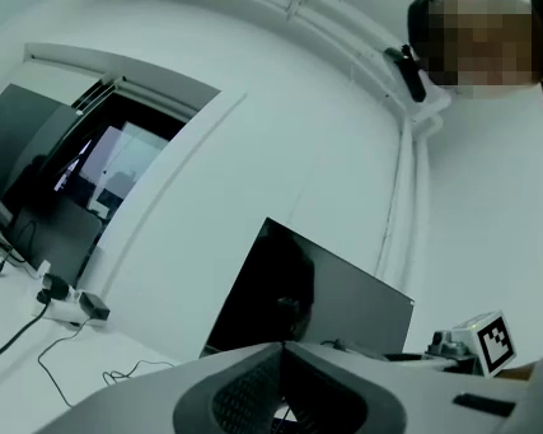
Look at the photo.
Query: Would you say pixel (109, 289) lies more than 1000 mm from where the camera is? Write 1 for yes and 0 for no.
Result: 0
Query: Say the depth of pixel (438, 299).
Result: 813 mm
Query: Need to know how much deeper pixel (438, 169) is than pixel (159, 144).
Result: 376 mm
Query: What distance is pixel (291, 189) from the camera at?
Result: 828 mm
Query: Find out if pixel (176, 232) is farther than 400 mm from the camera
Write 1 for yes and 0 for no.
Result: 1
